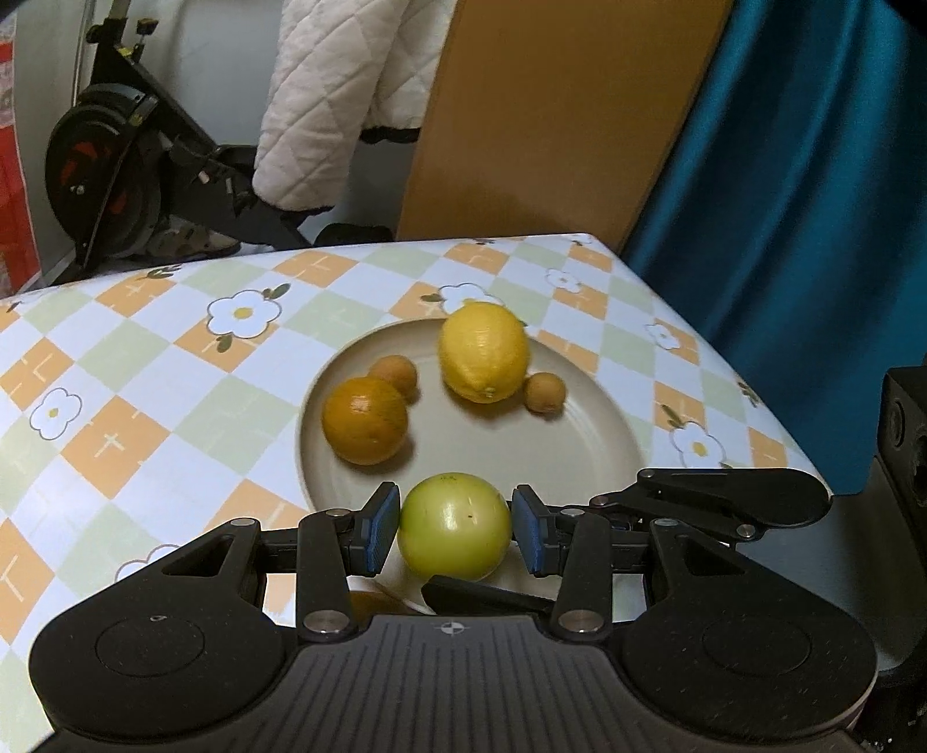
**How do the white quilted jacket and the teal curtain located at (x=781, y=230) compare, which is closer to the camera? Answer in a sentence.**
Comparing the white quilted jacket with the teal curtain, the nearer to the camera is the teal curtain.

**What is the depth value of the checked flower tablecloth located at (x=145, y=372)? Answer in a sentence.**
From the look of it, the checked flower tablecloth is 22.7 centimetres from the camera.

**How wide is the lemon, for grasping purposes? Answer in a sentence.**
The lemon has a width of 5.4 centimetres.

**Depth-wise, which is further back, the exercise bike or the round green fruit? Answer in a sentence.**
Looking at the exercise bike and the round green fruit, the one further back is the exercise bike.

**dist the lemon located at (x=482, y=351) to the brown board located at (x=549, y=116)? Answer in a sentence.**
The lemon and the brown board sit about 38.6 centimetres from each other.

